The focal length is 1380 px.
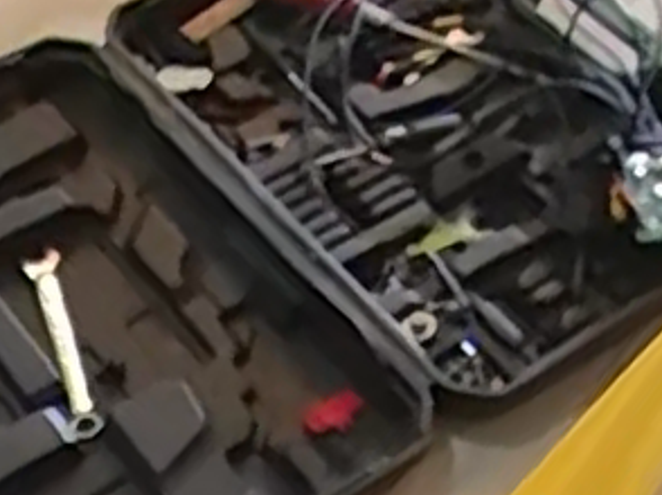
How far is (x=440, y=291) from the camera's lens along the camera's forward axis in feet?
2.867

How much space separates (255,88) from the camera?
0.980m

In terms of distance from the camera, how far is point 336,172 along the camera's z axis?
36.96 inches

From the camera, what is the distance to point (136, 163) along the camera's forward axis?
0.920 meters

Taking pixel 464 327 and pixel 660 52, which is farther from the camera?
pixel 660 52

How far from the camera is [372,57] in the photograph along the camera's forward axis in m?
0.985

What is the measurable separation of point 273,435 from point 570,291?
216mm

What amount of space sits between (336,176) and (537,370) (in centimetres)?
19.4

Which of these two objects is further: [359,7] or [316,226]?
[359,7]

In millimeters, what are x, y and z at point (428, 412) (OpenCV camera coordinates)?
(57, 96, 797)

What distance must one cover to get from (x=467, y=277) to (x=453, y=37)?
20.8 cm

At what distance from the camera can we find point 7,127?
93.2 cm

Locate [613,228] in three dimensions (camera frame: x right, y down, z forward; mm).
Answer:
(178, -12, 883)

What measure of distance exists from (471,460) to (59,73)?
0.389m

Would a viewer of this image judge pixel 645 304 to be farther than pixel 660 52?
No

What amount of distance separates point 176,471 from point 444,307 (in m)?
0.201

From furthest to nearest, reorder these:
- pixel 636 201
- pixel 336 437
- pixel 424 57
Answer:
pixel 424 57, pixel 636 201, pixel 336 437

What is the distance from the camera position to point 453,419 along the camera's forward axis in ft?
2.712

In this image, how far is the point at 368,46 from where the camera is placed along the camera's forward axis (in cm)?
98.6

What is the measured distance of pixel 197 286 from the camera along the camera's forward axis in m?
0.869

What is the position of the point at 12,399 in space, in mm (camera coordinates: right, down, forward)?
(-189, 90, 808)

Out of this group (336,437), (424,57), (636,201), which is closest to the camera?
(336,437)

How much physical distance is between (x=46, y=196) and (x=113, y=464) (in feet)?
0.658
